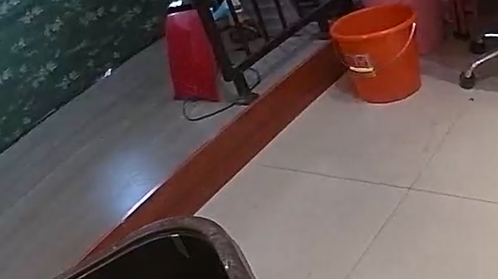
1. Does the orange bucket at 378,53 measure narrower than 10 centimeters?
No
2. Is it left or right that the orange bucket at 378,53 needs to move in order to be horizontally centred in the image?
left
